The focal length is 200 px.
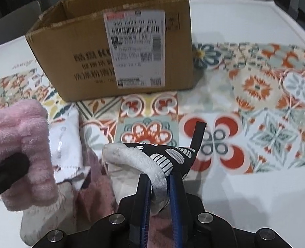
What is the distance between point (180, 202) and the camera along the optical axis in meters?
0.089

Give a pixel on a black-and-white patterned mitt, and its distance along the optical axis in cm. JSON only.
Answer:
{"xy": [156, 155], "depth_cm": 12.1}

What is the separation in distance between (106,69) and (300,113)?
0.312 metres

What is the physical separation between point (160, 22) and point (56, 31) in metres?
0.138

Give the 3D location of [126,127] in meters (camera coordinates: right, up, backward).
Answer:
(-0.038, -0.005, -0.299)

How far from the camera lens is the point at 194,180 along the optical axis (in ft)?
0.768

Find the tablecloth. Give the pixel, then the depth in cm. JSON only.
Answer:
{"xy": [287, 194], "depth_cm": 19.8}

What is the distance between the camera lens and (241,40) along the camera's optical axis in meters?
0.392

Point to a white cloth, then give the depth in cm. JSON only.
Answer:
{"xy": [64, 142], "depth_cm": 26.4}

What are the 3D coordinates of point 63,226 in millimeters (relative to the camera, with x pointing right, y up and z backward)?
(-101, -113, -191)

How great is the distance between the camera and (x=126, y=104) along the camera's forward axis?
32.5 centimetres

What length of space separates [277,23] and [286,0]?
8.563 ft

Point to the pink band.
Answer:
(24, 142)

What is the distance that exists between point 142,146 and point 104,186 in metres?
0.120

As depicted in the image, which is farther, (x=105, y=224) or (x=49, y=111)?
(x=49, y=111)

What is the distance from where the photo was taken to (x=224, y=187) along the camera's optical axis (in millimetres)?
222

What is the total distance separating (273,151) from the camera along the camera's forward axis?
9.29 inches

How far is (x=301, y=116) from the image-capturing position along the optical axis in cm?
25.7

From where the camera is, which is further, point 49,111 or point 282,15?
point 282,15

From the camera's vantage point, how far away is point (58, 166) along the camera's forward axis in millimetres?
262

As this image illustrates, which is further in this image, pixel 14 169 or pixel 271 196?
pixel 271 196
